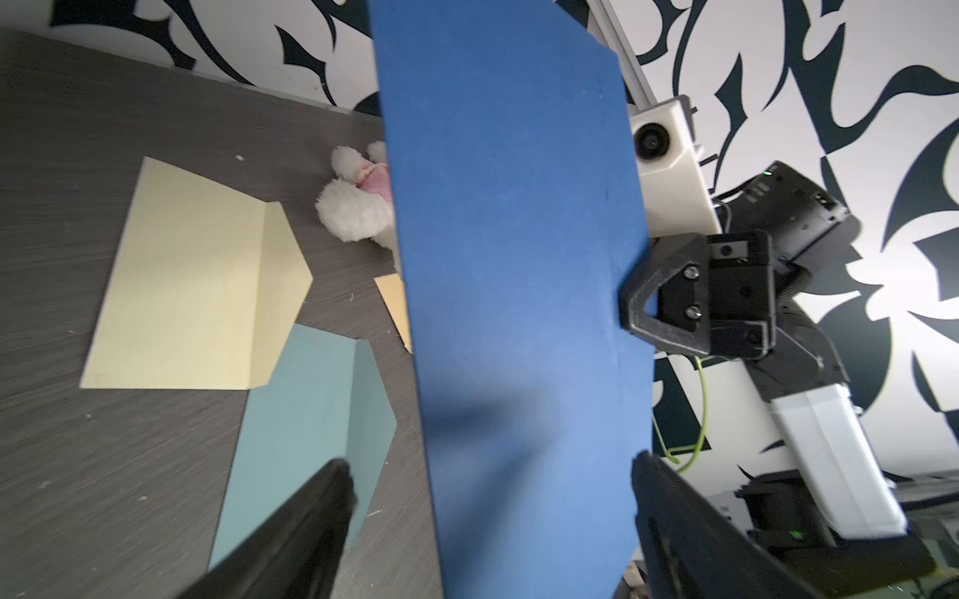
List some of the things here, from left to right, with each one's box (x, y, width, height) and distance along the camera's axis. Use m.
yellow envelope: [80, 157, 232, 232], 0.341 m
light blue envelope: [209, 324, 188, 245], 0.390 m
white plush toy: [316, 141, 84, 131], 0.421 m

